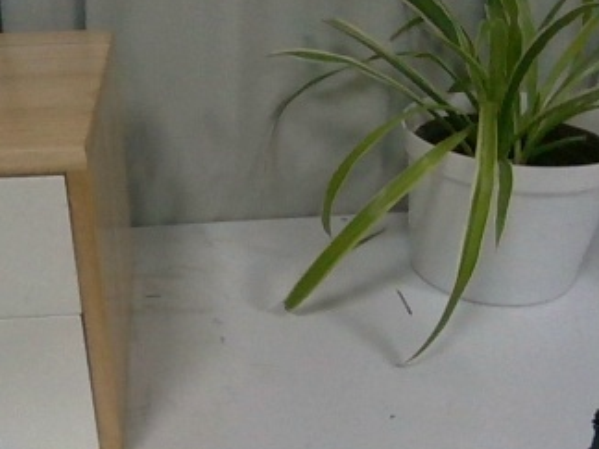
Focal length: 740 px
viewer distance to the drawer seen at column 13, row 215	344 millimeters
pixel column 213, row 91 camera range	633 millimeters
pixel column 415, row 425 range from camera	485 millimeters
